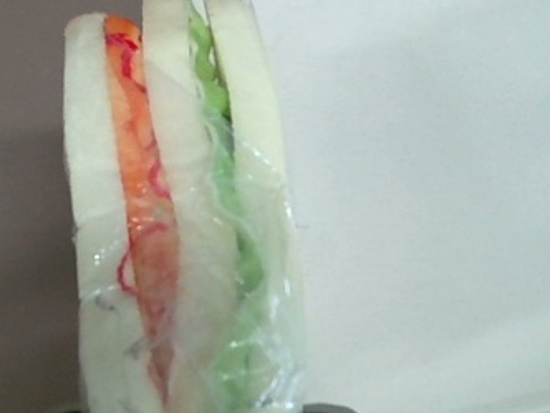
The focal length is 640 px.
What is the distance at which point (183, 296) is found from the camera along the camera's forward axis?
12.2cm

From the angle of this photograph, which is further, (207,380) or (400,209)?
(400,209)

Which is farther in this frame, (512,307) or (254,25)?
(512,307)

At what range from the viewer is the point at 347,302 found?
12.56 inches

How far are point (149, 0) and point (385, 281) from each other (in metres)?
0.201

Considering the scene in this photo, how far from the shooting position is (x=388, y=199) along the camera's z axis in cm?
31.6

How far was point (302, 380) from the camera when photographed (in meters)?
0.122

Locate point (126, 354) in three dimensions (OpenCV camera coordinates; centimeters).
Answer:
(-2.7, 2.7, 11.7)

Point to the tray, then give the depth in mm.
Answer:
[521, 145], 321 mm

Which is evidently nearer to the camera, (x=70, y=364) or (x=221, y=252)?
(x=221, y=252)

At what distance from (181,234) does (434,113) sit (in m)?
0.216

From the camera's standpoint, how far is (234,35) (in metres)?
0.150

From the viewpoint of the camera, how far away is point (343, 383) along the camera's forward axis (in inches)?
12.72

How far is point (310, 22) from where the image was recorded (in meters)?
0.302

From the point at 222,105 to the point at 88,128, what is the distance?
30 mm

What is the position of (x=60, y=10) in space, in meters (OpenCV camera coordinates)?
(-0.100, -0.091, 0.292)

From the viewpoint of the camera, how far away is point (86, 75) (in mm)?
140

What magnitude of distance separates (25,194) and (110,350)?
20.4 cm

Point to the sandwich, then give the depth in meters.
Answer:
(174, 261), 0.125 meters
